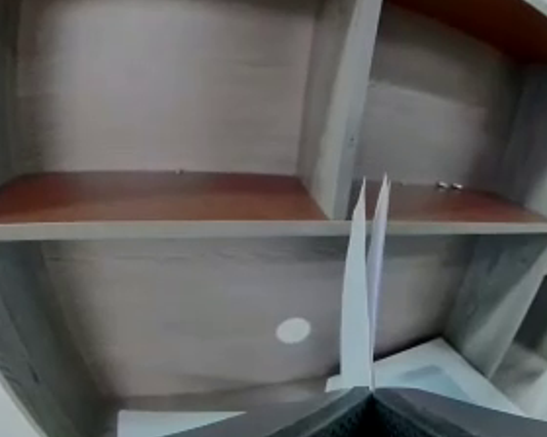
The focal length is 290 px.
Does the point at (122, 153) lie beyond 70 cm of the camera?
No.
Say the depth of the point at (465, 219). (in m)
Approximately 0.237 m.
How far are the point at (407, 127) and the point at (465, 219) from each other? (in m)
Approximately 0.145 m.
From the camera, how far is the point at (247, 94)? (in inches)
Approximately 11.5 in.
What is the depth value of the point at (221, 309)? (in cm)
Approximately 38.3 cm.
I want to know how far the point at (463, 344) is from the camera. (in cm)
Approximately 41.7 cm.
